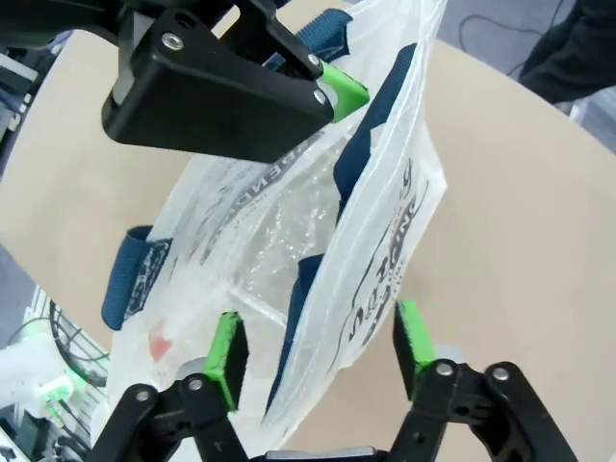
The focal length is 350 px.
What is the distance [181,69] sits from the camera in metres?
0.069

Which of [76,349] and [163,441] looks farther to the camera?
[76,349]

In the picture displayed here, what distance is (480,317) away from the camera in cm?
28.7

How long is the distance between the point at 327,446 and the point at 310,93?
0.370m

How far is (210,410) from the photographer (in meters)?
0.084

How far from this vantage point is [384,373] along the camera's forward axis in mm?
348

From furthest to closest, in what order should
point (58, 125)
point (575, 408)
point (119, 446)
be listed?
point (58, 125) > point (575, 408) > point (119, 446)

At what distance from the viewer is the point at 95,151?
0.465 metres

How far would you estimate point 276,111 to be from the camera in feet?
0.318

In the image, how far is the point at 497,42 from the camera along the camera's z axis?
1.300 m

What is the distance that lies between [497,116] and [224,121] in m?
0.291

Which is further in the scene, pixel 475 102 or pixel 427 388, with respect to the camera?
pixel 475 102

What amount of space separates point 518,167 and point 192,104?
0.304m

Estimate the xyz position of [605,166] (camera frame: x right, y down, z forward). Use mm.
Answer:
(303, -74, 264)

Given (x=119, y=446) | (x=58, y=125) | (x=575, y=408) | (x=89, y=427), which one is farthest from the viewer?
(x=89, y=427)

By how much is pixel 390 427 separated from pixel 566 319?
21.9 centimetres

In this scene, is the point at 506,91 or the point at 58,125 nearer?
the point at 506,91

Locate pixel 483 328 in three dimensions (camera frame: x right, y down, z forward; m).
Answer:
(0.156, 0.083, 0.286)

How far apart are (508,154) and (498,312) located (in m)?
0.147

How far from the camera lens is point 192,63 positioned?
0.072 m

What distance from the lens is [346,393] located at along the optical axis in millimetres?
351

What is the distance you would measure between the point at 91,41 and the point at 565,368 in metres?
0.848

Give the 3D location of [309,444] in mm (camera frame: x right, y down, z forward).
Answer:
(-4, 233, 348)
